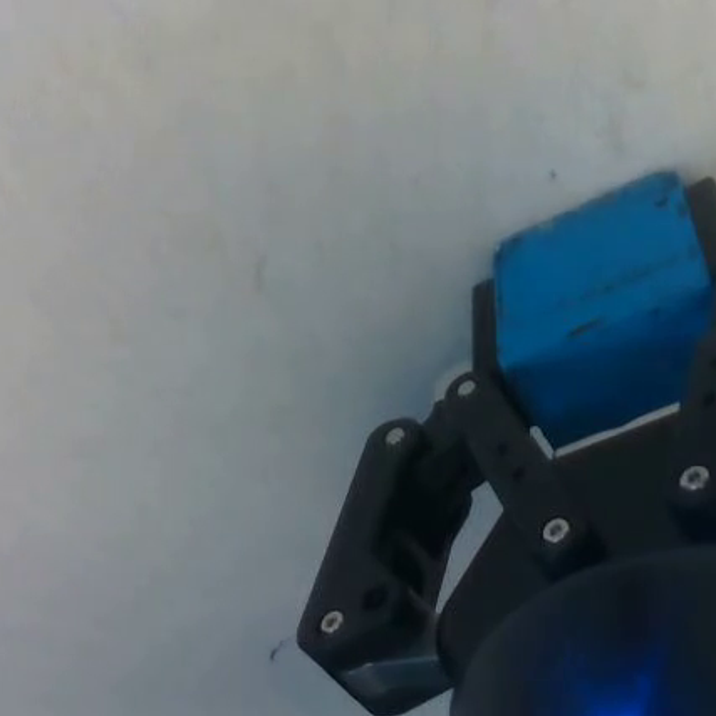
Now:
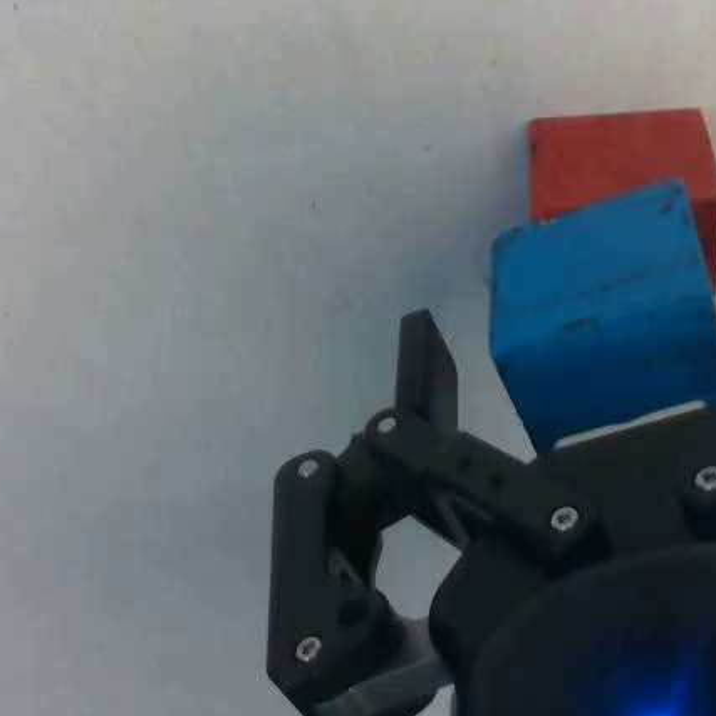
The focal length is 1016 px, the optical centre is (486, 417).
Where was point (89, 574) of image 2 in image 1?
out of view
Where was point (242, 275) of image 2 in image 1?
out of view
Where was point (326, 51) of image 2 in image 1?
out of view
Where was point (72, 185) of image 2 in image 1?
out of view
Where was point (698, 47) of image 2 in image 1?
out of view
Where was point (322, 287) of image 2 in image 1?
out of view
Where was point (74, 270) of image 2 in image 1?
out of view
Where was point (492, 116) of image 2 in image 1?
out of view
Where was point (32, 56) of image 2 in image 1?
out of view
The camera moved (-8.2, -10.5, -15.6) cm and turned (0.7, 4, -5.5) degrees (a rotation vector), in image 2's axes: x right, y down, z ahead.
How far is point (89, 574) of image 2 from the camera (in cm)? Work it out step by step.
Same point in image 1: out of view, so can't triangulate
Estimated depth ≈ 42.9 cm
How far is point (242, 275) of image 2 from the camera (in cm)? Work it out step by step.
Same point in image 1: out of view, so can't triangulate
Estimated depth ≈ 32.8 cm
